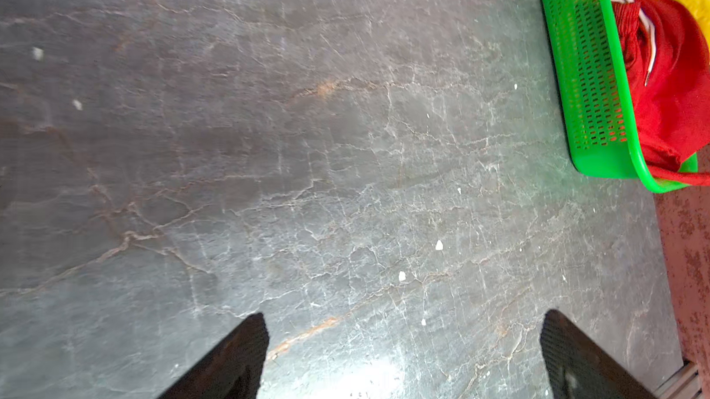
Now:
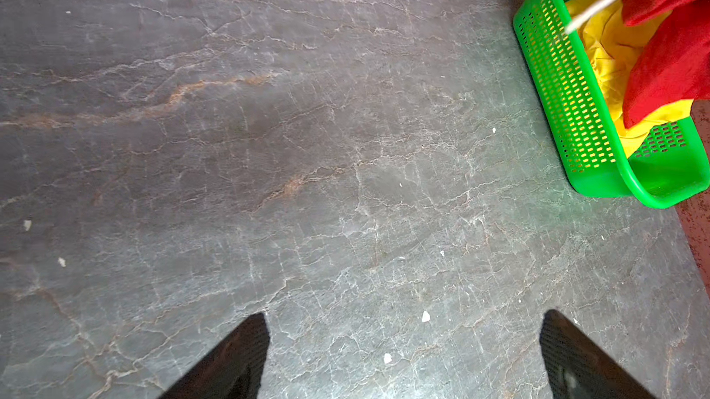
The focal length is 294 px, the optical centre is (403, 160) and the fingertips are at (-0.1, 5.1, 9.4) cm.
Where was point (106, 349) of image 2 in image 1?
[124, 208]
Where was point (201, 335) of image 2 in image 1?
[225, 215]
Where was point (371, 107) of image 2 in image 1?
[407, 30]
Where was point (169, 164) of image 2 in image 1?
[200, 30]
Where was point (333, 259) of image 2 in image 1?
[359, 171]
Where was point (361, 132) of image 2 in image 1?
[395, 53]
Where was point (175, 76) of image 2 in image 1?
out of view
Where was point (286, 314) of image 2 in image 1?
[311, 214]
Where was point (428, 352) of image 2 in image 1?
[438, 278]
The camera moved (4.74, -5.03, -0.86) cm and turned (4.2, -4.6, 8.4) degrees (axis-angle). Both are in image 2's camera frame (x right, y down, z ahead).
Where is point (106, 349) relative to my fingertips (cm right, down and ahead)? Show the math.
In image 1: (124, 208)
Lens distortion: small, but non-square pixels can throw off triangulation
Depth ≈ 18.0 cm
Right of the camera ≈ -18.3 cm
Down from the camera ≈ 10.8 cm
From the fingertips = (right, down, depth) − fingertips = (-18.3, 10.8, 18.0) − (-0.1, 5.1, 9.4) = (-18.2, 5.7, 8.6) cm
Between the fingers? no
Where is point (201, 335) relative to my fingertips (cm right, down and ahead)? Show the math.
In image 1: (225, 215)
Lens distortion: small, but non-square pixels can throw off triangulation
Depth ≈ 20.3 cm
Right of the camera ≈ -14.0 cm
Down from the camera ≈ 11.3 cm
From the fingertips = (right, down, depth) − fingertips = (-14.0, 11.3, 20.3) − (-0.1, 5.1, 9.4) = (-13.9, 6.2, 10.9) cm
Between the fingers? no
